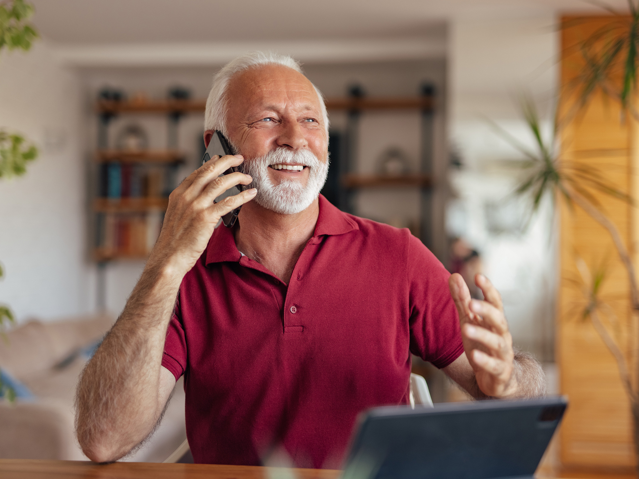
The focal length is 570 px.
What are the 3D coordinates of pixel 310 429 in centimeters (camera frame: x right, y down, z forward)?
(-2, 41, 121)

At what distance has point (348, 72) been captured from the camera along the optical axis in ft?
15.5

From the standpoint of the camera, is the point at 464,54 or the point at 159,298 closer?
the point at 159,298

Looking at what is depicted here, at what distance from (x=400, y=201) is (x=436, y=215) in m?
0.32

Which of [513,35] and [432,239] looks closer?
[513,35]

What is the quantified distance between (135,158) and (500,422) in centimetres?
458

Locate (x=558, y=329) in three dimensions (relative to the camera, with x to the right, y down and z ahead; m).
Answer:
(1.48, 0.56, 3.49)

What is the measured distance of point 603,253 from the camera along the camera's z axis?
3.45m

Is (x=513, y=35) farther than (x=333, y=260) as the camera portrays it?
Yes

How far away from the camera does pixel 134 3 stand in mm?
3611

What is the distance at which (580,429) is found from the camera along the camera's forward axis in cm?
347

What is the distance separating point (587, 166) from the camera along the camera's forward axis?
3.31 m

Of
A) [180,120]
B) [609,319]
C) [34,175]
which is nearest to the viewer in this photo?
[609,319]

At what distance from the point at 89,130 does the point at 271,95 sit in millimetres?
4185

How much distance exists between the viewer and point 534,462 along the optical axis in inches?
29.8

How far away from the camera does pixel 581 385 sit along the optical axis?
348 centimetres

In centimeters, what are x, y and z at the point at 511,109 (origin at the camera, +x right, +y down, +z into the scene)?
(123, -83, 359)

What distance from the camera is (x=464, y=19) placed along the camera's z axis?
3.68m

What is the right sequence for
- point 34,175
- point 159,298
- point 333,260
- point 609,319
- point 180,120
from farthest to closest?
point 180,120
point 34,175
point 609,319
point 333,260
point 159,298

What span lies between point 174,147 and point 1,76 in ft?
4.84

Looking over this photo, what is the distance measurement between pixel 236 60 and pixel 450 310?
80 centimetres

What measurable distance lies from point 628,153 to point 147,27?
332 cm

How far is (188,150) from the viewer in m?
4.94
